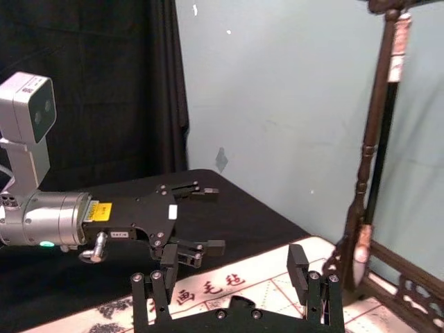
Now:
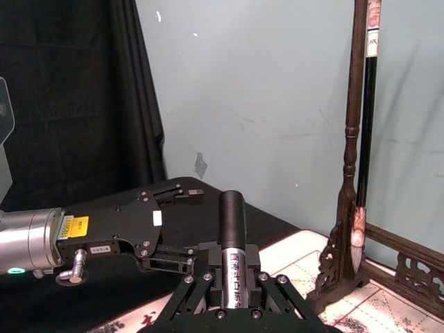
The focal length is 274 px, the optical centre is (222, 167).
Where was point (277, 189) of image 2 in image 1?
[293, 193]
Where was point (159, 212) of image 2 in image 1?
[175, 206]
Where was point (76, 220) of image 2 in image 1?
[101, 205]
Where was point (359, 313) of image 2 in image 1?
[356, 325]
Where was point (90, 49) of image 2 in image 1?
[127, 38]
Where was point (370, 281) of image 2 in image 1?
[371, 296]
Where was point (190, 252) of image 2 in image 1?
[199, 247]
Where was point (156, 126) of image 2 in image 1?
[183, 117]
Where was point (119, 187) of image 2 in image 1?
[142, 172]
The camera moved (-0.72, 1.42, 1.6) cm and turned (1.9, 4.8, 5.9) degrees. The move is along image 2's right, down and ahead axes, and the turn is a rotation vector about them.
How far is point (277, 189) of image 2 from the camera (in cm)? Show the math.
In image 1: (293, 193)
Lens distortion: small
Without the rotation = (293, 193) rotated by (-1.9, -4.8, -5.9) degrees = (272, 195)
Disparity in y = 195 - 189 = 6 px, too small to triangulate
Depth ≈ 52.5 cm
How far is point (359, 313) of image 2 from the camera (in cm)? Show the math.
In image 1: (356, 325)
Lens distortion: small
Without the rotation = (356, 325) rotated by (-1.9, -4.8, -5.9) degrees = (346, 318)
Disparity in x = 346 - 359 = -13 px
Pixels from centre = 346 - 222 = 124 px
Depth = (focal length · move right - pixels from centre · move ahead) / disparity = (274 · (-0.72) - 124 · 1.6) / (-13) = (-197.28 - 198.4) / (-13) = -395.68 / (-13) = 30.4 cm
